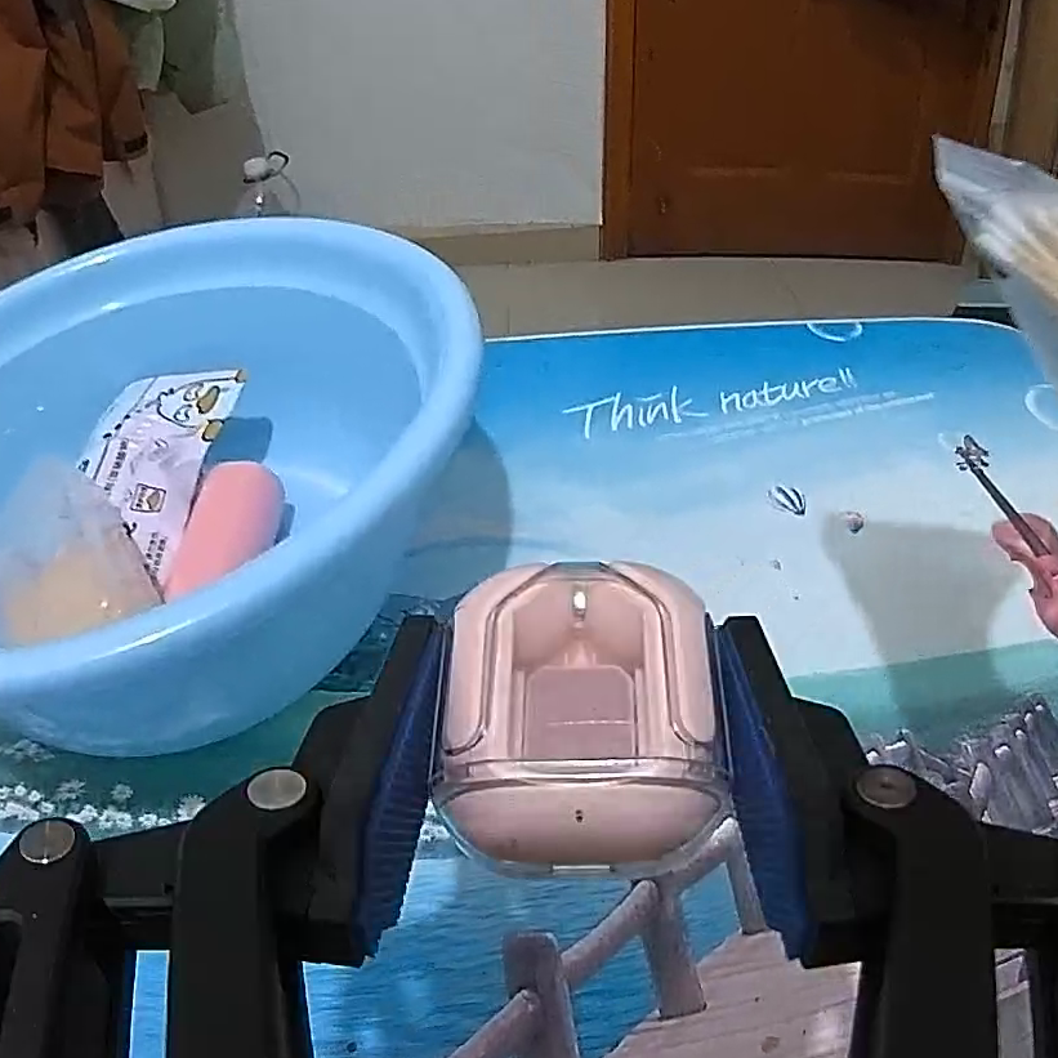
the pink translucent case @ [581, 739] span across (cm) = 4
direct distance the pink translucent case @ [581, 739]–the round light-blue plastic basin @ [353, 331] (cm) = 25
